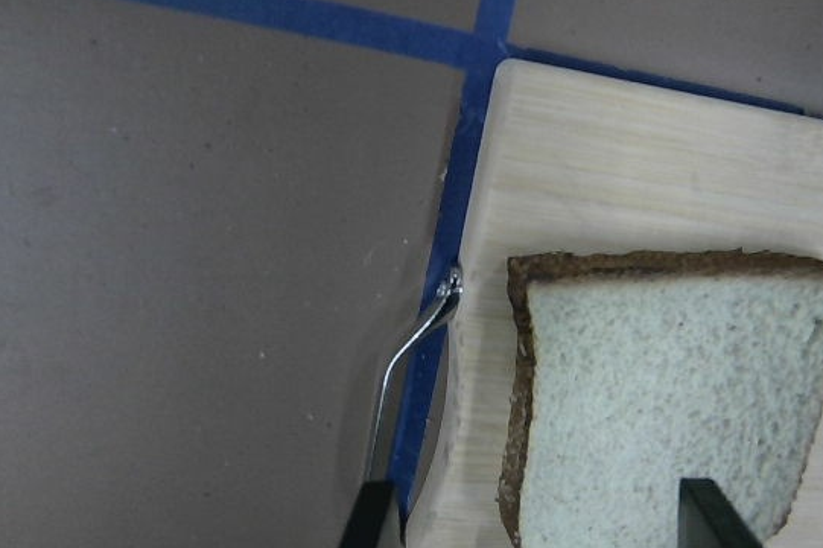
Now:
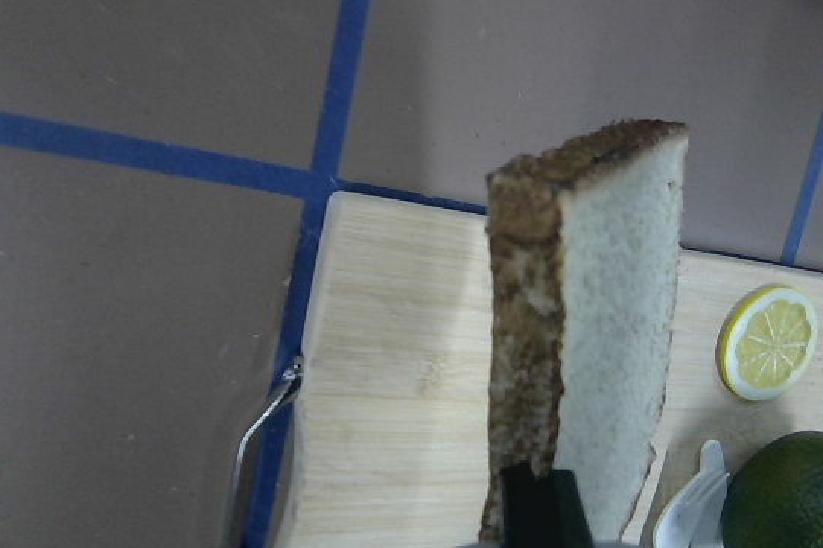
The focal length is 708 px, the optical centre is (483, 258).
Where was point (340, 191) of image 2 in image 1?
[510, 58]
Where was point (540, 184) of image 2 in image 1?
moved
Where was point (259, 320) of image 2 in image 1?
[409, 223]
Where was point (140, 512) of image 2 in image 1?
[276, 441]
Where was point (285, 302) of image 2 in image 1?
[440, 201]
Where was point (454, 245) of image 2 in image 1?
[656, 130]
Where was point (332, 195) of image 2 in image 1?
[500, 64]
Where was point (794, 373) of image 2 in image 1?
out of view
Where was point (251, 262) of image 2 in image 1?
[401, 150]
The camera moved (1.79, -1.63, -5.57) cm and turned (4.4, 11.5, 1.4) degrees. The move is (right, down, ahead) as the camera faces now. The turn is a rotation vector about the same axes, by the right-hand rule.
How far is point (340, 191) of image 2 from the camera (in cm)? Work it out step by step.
Same point in image 1: (510, 58)
Lens distortion: small
Without the rotation = (510, 58) rotated by (-4.4, -11.5, -1.4) degrees = (363, 115)
Parallax in y = 115 - 191 = -76 px
Pixels from centre = 115 - 258 = -143 px
Depth = (focal length · move down - pixels from centre · move ahead) / parallax = (708 · (-1.63) - (-143) · (-5.57)) / (-76) = (-1154.04 - 796.51) / (-76) = -1950.55 / (-76) = 25.7 cm
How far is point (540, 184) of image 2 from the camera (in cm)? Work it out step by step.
Same point in image 1: it moved, so can't triangulate
Depth by eye ≈ 13.3 cm
